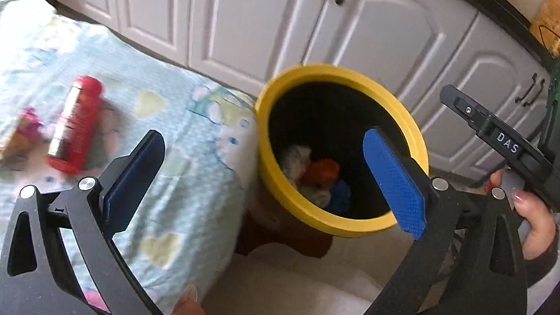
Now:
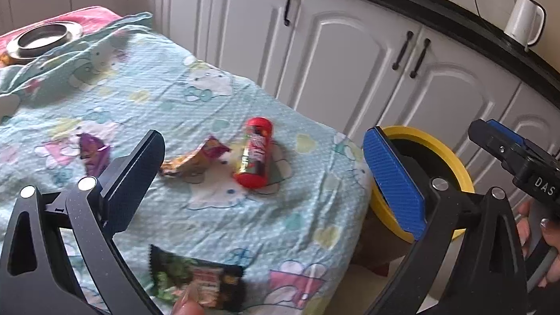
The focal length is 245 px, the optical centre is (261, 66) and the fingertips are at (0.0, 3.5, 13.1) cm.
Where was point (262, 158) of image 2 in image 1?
[70, 135]
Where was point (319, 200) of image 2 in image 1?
[150, 193]
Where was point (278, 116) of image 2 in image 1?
[121, 69]
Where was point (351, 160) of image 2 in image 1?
[214, 124]
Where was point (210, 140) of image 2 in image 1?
[26, 115]
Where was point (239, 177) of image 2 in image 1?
[50, 161]
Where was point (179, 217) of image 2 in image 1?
[5, 212]
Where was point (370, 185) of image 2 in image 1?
[246, 163]
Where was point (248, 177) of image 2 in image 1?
[55, 161]
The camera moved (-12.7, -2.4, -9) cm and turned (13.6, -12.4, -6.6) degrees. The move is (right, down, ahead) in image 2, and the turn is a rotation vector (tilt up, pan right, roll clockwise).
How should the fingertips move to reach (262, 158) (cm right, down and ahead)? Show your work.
Match in image 1: (70, 135)
Lens distortion: too large to triangulate
Estimated depth: about 25.0 cm
Right of the camera: about 0.1 cm
Down from the camera: about 9.9 cm
From the fingertips = (right, down, depth) - fingertips = (0.1, 9.9, 25.0) - (0.0, 3.5, 13.1) = (0.1, 6.4, 11.9) cm
Between the fingers? no
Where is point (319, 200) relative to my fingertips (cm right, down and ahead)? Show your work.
Match in image 1: (150, 193)
Lens distortion: too large to triangulate
Estimated depth: about 23.2 cm
Right of the camera: about 6.3 cm
Down from the camera: about 14.6 cm
From the fingertips = (right, down, depth) - fingertips = (6.3, 14.6, 23.2) - (0.0, 3.5, 13.1) = (6.3, 11.1, 10.1) cm
Between the fingers? no
